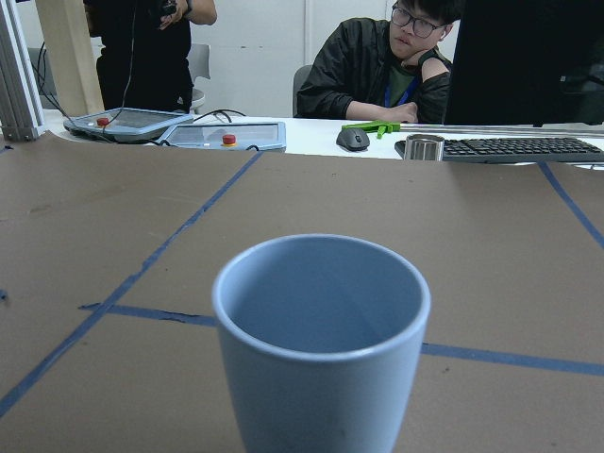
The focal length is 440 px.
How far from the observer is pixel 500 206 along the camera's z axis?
0.493 meters

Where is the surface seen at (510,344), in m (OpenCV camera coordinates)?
(0.138, 0.080, 0.290)

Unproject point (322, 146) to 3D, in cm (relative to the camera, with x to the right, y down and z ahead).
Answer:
(4.6, -19.0, 105.8)

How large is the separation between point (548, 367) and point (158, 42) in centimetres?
170.5

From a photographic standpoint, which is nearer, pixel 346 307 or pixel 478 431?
pixel 346 307

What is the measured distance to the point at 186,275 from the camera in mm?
367

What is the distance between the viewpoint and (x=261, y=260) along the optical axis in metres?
0.190

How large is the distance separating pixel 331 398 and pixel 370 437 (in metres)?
0.030

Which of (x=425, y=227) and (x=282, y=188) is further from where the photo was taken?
(x=282, y=188)

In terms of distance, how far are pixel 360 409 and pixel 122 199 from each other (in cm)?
44.6

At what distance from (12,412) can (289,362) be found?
200mm

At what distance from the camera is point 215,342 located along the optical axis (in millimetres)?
293

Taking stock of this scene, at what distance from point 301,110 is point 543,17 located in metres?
0.867

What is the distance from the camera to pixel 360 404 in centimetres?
14.3

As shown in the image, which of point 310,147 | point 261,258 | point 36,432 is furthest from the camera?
point 310,147

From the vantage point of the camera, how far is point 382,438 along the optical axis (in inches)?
6.34

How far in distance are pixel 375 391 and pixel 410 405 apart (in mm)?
118

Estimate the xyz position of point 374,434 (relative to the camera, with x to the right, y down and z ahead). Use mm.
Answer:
(25, 75, 155)

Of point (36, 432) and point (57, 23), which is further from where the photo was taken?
point (57, 23)

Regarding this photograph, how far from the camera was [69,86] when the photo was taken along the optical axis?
133.7cm

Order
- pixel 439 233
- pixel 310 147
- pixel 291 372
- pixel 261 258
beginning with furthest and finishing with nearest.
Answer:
1. pixel 310 147
2. pixel 439 233
3. pixel 261 258
4. pixel 291 372

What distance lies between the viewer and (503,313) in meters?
0.320

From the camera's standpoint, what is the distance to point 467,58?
630mm
